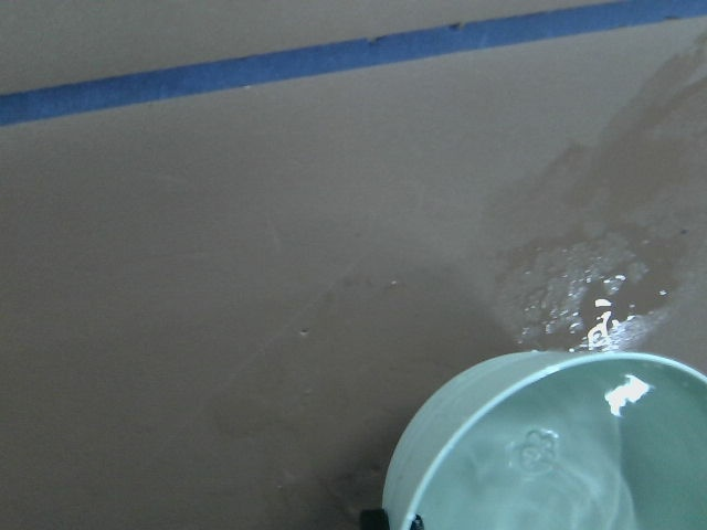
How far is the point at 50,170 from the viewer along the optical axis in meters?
0.170

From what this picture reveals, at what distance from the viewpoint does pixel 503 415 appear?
0.183 metres

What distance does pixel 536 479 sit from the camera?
0.188m

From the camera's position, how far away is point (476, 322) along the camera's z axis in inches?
7.92

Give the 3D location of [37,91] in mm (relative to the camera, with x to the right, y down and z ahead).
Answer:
(-103, -57, 166)

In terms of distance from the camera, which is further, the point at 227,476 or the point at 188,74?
the point at 227,476

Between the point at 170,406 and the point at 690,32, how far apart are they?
243 millimetres

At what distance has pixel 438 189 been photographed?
191 mm

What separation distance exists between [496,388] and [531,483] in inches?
2.13

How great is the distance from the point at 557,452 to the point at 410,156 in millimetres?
121

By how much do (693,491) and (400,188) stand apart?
149 mm

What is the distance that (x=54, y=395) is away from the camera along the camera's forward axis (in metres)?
0.181

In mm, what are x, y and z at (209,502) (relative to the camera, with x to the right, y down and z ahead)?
(-55, 89, 195)

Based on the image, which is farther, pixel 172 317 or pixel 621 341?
pixel 621 341

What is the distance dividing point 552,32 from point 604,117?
0.038m

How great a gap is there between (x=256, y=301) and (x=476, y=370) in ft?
0.273

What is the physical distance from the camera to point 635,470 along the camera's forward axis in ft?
0.618

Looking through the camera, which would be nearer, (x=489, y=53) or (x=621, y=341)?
(x=489, y=53)

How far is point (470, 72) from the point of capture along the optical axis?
0.612ft

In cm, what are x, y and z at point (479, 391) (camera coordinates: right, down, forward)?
(4.0, 3.9, 16.4)

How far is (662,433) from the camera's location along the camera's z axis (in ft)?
0.594
